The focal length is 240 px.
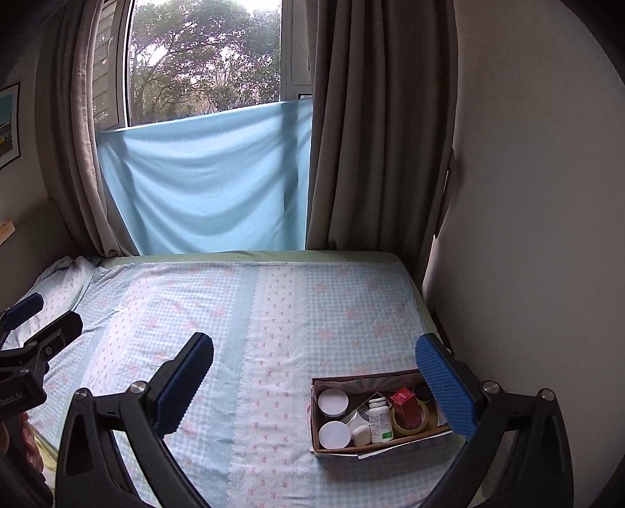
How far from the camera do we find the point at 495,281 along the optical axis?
1.933 feet

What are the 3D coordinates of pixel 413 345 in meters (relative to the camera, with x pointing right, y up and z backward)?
(0.301, -0.235, -0.649)

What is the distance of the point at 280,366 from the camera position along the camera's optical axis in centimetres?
61.5

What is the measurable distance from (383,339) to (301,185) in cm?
78.1

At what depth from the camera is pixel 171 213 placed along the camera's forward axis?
112.9 centimetres

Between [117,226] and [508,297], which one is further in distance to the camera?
[117,226]

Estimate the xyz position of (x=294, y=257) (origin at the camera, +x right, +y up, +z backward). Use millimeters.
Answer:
(-76, 41, -990)

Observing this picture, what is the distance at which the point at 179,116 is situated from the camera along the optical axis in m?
0.857

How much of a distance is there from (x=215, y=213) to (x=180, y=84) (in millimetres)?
722

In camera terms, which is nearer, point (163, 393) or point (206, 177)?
point (163, 393)

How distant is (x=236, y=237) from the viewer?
4.061 feet

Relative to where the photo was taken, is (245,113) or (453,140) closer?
(453,140)

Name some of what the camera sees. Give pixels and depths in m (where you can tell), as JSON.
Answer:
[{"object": "red box", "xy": [406, 405], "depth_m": 0.424}, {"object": "white pill bottle", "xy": [380, 420], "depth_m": 0.429}, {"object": "patterned cardboard box", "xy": [318, 424]}, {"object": "bed", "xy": [234, 313], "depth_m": 0.760}, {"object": "wall", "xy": [527, 235]}]

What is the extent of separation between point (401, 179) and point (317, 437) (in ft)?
3.070

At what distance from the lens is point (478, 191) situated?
0.650 meters

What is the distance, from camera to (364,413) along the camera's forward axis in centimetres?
48.4

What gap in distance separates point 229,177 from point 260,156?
18.7 centimetres

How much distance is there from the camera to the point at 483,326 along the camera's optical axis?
2.094 feet
